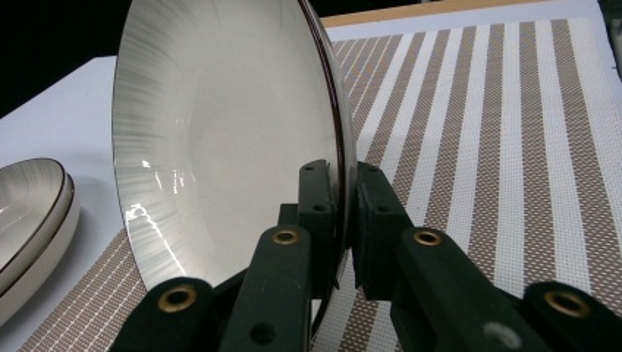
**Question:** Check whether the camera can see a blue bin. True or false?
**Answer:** False

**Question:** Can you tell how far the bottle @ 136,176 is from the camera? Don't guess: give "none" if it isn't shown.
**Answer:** none

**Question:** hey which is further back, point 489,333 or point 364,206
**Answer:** Point 364,206 is the farther one.

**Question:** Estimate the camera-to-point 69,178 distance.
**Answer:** Close to 238 mm.

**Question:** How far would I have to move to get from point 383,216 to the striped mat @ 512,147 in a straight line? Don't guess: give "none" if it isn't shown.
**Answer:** ~151 mm

